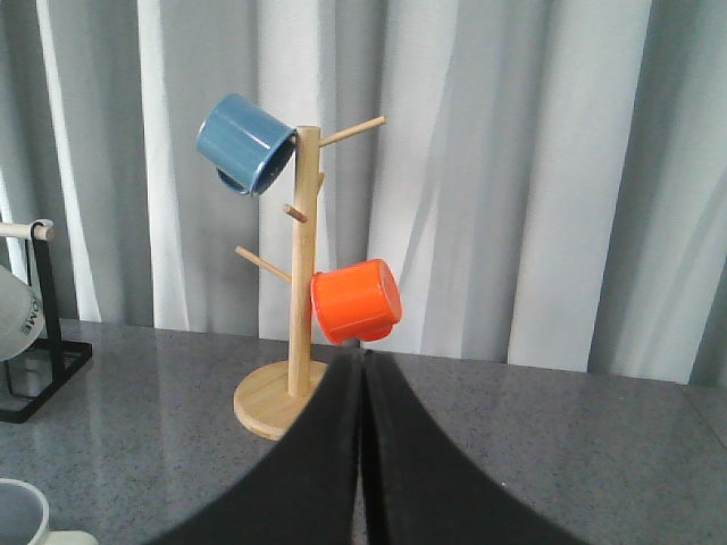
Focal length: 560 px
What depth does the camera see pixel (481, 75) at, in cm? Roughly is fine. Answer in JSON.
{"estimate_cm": 58}
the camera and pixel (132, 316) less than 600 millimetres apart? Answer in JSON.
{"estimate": false}
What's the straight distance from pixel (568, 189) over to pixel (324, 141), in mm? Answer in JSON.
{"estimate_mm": 277}
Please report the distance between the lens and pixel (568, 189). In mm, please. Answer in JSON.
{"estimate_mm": 601}
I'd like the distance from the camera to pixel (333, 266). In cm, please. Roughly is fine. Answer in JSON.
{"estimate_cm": 68}
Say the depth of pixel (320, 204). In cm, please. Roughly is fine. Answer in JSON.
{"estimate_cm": 64}
